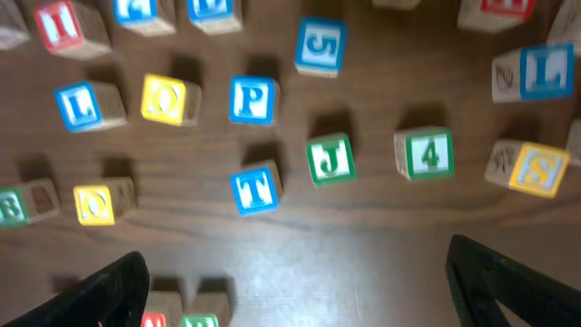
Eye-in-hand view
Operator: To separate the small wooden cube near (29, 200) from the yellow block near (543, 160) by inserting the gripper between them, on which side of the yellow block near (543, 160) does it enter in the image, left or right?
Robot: left
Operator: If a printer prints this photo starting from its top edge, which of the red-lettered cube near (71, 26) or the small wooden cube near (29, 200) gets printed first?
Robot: the red-lettered cube
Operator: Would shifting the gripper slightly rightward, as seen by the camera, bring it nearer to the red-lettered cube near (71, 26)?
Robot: no
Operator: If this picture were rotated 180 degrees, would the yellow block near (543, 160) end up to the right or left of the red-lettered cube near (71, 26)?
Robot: left
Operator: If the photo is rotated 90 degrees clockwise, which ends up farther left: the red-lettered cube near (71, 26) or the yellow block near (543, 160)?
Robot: the yellow block
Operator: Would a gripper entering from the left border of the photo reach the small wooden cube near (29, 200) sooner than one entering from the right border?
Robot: yes
